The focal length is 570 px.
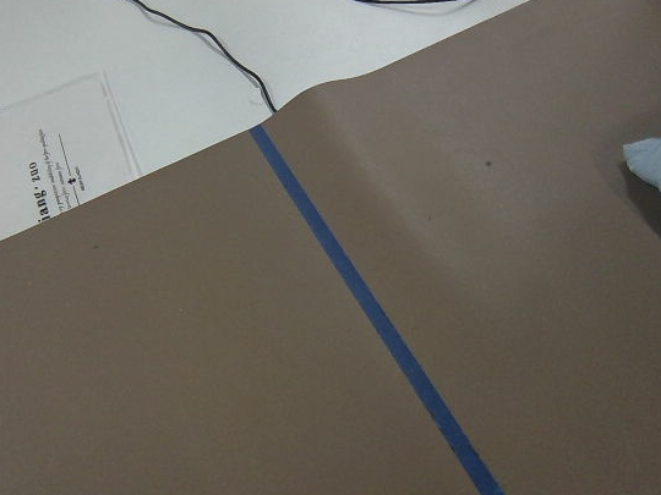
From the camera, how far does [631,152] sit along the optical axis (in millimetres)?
367

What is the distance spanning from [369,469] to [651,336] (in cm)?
17.1

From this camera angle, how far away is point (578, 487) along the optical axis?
0.277 m

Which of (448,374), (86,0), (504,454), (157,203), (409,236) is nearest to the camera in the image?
(504,454)

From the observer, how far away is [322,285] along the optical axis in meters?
0.344

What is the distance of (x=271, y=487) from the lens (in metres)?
0.288

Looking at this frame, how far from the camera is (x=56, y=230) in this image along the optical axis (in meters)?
0.380

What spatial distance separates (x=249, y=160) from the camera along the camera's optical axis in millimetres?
398

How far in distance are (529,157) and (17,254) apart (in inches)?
13.61

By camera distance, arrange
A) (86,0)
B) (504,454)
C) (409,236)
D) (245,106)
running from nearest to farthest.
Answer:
(504,454)
(409,236)
(245,106)
(86,0)

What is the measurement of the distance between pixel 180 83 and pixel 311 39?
146mm

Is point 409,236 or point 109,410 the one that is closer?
point 109,410

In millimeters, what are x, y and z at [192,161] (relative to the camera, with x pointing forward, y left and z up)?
(402, 97, 60)

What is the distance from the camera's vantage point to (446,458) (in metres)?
0.289

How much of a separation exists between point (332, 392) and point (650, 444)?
0.162 meters

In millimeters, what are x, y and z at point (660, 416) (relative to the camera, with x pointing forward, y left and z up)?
(292, -168, -86)

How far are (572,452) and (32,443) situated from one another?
0.941 feet

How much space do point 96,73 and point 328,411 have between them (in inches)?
18.84

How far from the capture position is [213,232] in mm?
370

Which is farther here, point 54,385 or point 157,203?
point 157,203

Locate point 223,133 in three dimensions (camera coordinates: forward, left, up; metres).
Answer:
(0.550, 0.103, 0.110)

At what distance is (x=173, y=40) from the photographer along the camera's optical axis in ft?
2.059
